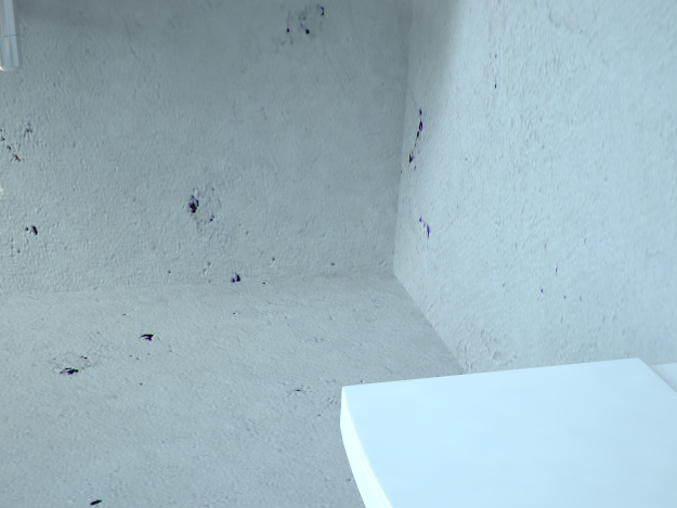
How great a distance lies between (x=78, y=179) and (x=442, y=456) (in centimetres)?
132

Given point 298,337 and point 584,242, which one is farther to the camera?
point 298,337

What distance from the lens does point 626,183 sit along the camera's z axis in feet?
4.07

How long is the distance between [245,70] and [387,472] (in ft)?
4.24

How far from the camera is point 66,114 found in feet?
6.35

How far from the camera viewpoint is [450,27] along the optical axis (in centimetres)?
182

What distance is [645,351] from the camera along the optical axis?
1.21m

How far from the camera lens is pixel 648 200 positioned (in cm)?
119

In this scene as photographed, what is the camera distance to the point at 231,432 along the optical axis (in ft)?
5.27

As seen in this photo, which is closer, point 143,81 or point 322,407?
point 322,407

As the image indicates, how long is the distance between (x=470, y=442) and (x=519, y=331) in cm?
71

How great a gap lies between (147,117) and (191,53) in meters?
0.16

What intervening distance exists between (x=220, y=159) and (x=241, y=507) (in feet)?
2.80

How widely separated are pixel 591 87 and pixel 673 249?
288mm

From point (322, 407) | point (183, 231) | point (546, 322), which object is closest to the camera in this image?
point (546, 322)

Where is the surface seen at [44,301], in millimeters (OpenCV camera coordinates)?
(-608, 100, 2030)

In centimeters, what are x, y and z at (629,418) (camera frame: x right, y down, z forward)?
(29, 17, 95)

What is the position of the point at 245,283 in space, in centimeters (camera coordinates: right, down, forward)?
(-21, 7, 216)

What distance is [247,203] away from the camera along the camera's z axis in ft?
6.88

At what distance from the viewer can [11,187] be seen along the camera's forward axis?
6.44 ft

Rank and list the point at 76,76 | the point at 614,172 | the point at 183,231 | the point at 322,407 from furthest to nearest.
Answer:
1. the point at 183,231
2. the point at 76,76
3. the point at 322,407
4. the point at 614,172

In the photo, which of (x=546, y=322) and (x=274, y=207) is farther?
(x=274, y=207)

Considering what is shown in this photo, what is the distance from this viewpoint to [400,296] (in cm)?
213
